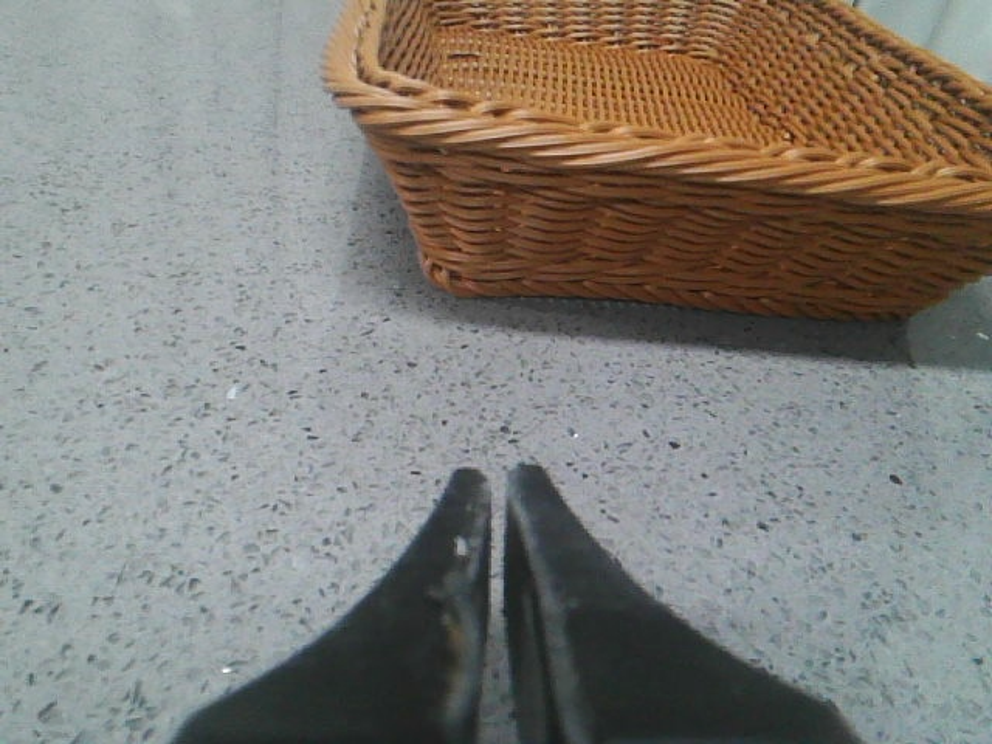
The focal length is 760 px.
Input: Would you say the end effector should go up or down, in its camera view, to point directly at the brown wicker basket near x=749, y=155?
(a) down
(b) up
Output: b
Input: How deep is the brown wicker basket near x=749, y=155 relative to the fingertips, in the gripper's pointing direction?
(a) 0.10 m
(b) 0.07 m
Output: a
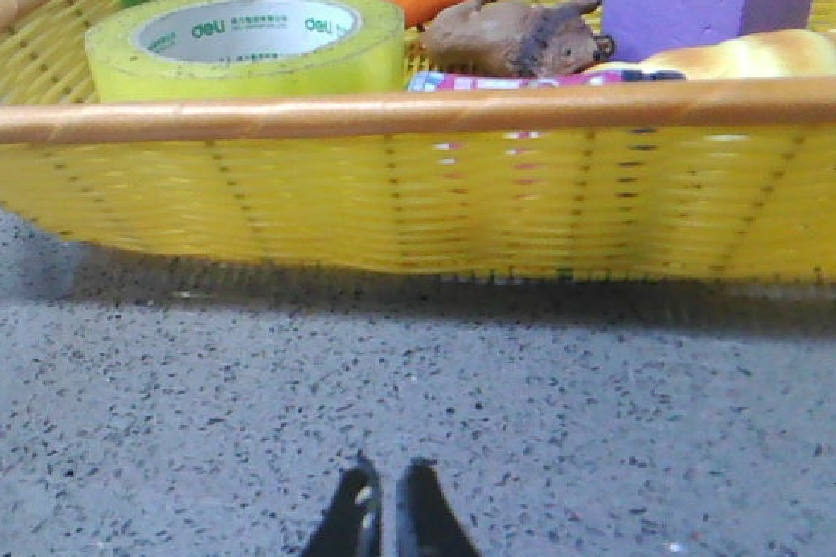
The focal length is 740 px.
Input: Would you say the end effector should go up or down, in its camera view, to point directly at the yellow basket near x=668, y=179?
(a) down
(b) up
Output: b
Input: How deep is the purple block near x=655, y=9 relative to the fingertips, in the gripper's pointing direction?
(a) 0.23 m
(b) 0.38 m
Output: a
